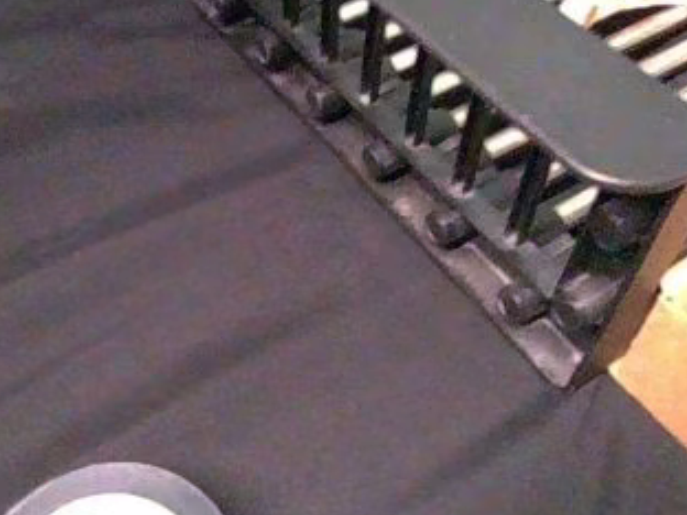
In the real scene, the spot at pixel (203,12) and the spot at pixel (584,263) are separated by 19.0cm, point to point.
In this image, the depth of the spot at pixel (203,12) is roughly 33.5cm.
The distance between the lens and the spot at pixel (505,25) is 19.6cm.
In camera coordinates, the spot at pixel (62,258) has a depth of 26.2cm.
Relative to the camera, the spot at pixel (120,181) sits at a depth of 28.3cm.
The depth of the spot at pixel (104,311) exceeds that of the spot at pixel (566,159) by 7.9cm.
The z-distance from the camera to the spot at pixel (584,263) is 21.2cm.
